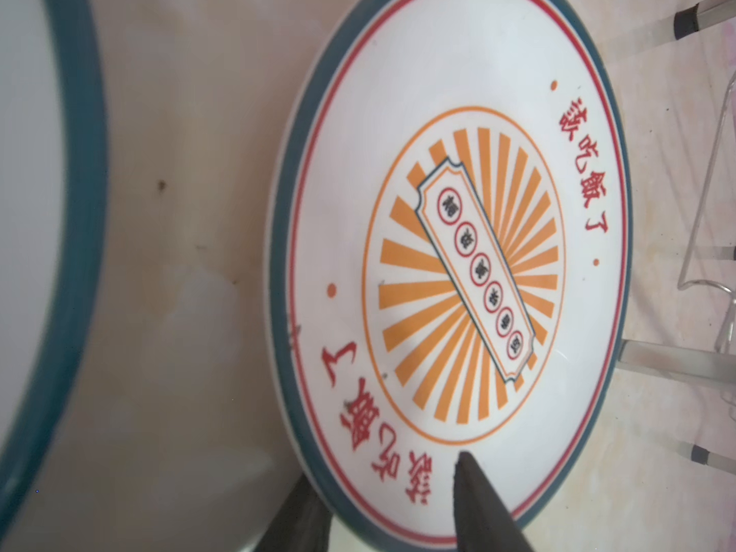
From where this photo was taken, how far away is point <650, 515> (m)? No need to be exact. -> roughly 0.27 m
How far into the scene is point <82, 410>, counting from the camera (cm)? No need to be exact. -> roughly 7 cm
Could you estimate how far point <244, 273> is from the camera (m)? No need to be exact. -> roughly 0.08 m
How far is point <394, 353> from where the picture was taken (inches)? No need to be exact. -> roughly 4 in
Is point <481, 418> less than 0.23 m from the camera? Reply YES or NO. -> YES
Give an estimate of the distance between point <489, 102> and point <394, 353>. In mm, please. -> roughly 85 mm
